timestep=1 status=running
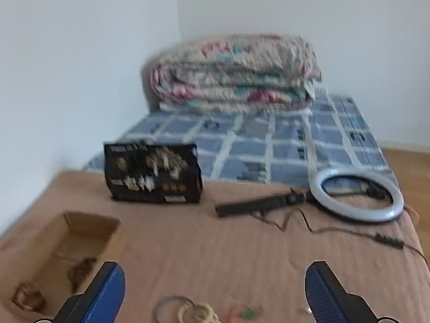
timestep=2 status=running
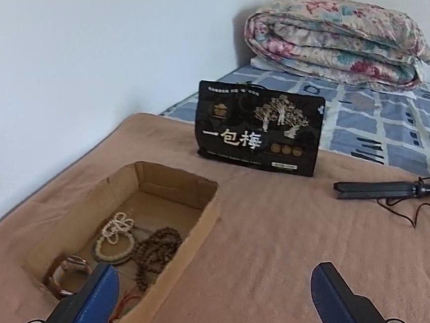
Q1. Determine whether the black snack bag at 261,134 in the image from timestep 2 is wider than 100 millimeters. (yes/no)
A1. Yes

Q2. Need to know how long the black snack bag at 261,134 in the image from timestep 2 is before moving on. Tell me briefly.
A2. It measures roughly 232 millimeters.

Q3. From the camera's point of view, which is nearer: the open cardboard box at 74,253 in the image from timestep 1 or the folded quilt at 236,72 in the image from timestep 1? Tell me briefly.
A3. Looks like the open cardboard box.

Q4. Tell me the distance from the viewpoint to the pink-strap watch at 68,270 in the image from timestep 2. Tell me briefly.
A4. The pink-strap watch at 68,270 in the image from timestep 2 sits about 357 millimeters away.

